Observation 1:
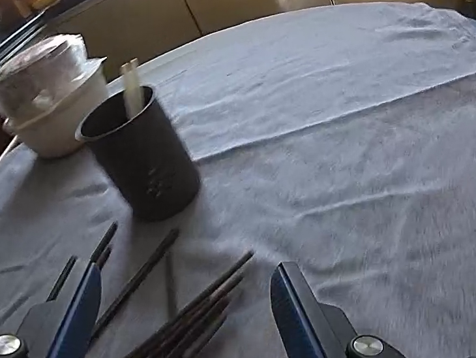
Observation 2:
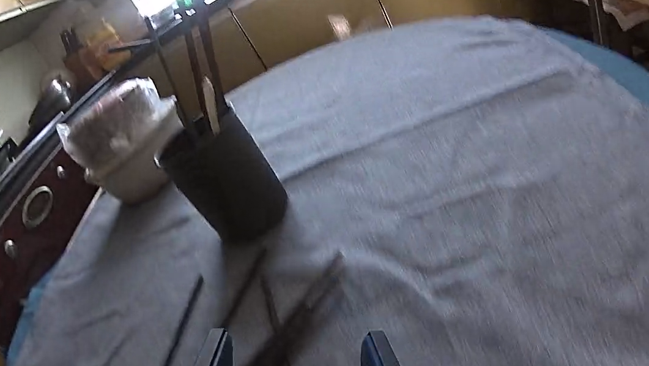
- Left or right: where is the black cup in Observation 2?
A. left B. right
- A. left
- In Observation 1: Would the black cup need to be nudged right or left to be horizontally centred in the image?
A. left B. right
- B. right
